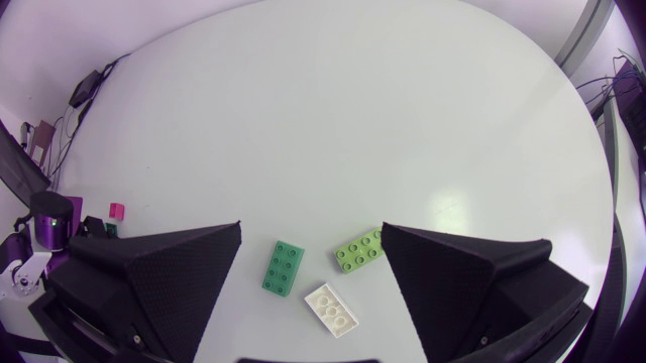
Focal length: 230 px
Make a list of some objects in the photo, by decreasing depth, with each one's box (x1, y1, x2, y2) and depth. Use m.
1. dark green toy brick: [262, 241, 304, 296], 0.250 m
2. light green toy brick: [334, 227, 384, 273], 0.240 m
3. white toy brick: [305, 283, 358, 338], 0.227 m

